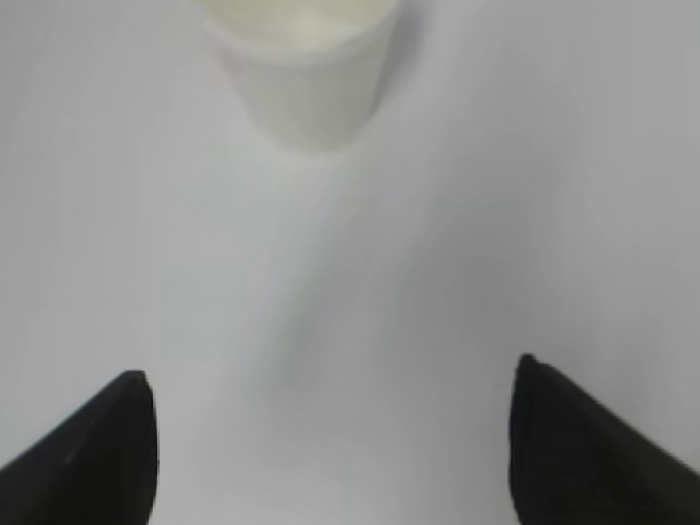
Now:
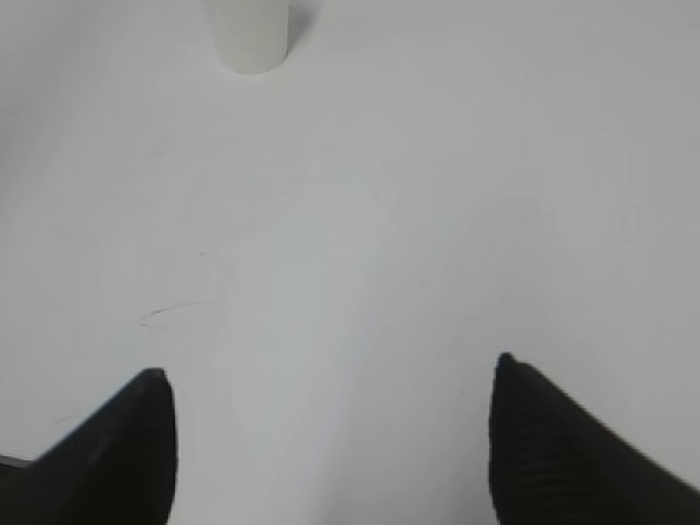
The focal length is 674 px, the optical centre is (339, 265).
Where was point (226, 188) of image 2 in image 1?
[269, 441]
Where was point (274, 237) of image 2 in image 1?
out of view
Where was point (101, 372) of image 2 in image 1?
out of view
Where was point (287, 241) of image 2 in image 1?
out of view
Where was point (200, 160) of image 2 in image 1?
[226, 371]
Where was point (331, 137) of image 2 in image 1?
[458, 334]
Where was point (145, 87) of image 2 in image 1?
[138, 191]
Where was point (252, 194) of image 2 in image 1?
[313, 461]
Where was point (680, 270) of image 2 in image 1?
out of view
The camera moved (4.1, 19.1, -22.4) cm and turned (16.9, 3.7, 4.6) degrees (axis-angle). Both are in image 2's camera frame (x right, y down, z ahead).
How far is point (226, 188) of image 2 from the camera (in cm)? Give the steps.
In image 1: (269, 441)
Lens distortion: small
Without the rotation = (269, 441) rotated by (-16.9, -3.7, -4.6) degrees = (237, 689)
Disparity in y = 689 - 188 = 501 px
Pixels from centre = 689 - 265 = 424 px
Depth = (focal length · move down - pixels from centre · move ahead) / disparity = (674 · 19.1 - 424 · (-22.4)) / 501 = (12873.4 - (-9497.6)) / 501 = 22371 / 501 = 44.7 cm
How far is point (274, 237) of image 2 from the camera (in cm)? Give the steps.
In image 1: out of view, so can't triangulate
Depth ≈ 42.4 cm
